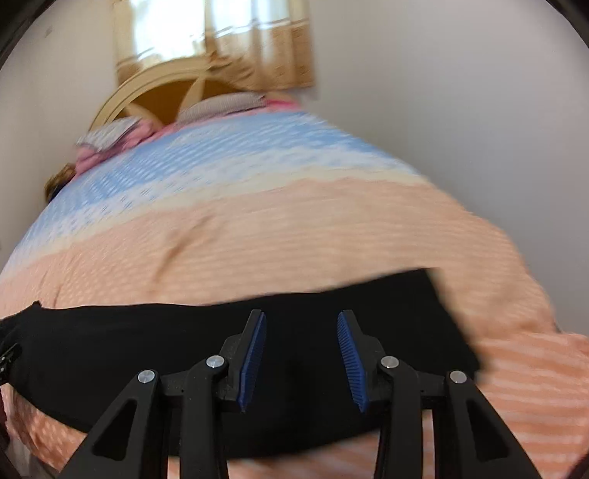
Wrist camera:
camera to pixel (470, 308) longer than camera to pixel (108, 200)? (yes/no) No.
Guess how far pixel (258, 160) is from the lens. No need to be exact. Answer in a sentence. Looking through the camera, pixel (258, 160) is about 56 centimetres away.
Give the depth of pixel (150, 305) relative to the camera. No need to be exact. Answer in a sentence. Pixel (150, 305) sits 22 centimetres from the camera.
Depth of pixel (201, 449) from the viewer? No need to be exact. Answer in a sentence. Along the camera's viewing axis, pixel (201, 449) is 4 centimetres out.
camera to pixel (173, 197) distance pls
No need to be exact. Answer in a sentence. From where the picture was taken, pixel (173, 197) is about 46 centimetres away.
